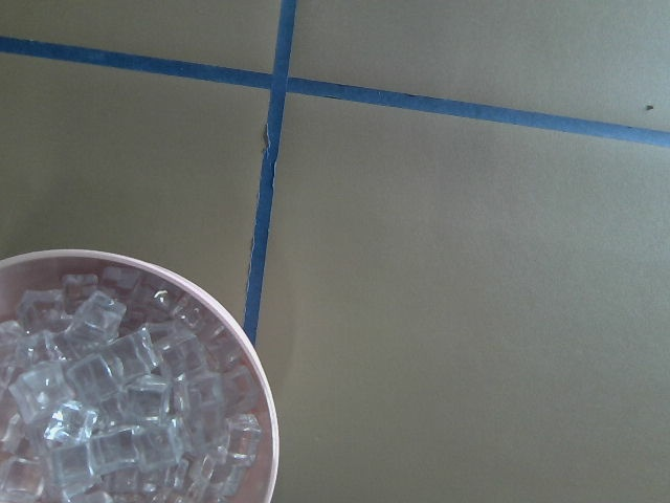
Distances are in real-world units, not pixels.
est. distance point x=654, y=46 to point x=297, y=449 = 0.382 metres
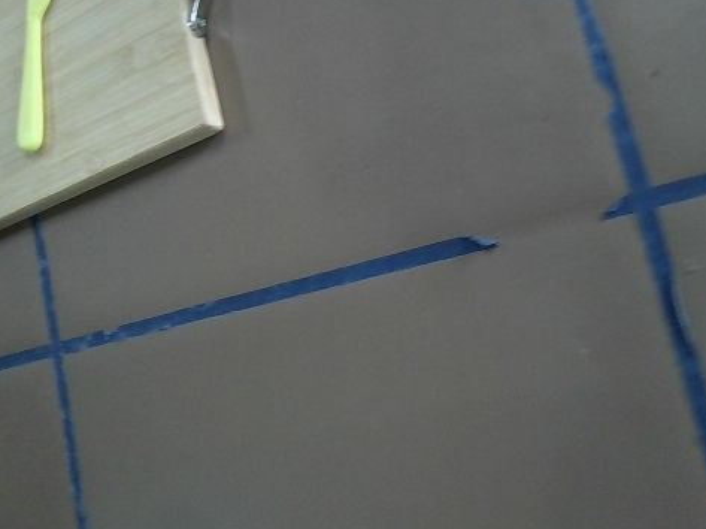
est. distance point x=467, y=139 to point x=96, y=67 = 0.256 metres
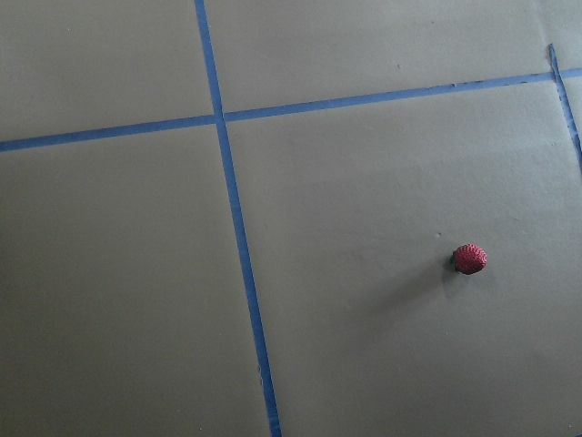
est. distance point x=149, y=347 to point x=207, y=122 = 0.226 metres
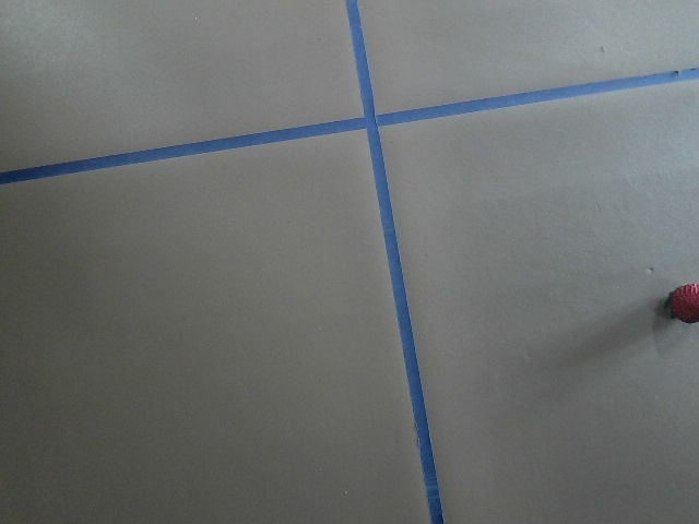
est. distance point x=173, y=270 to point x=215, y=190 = 0.074 metres
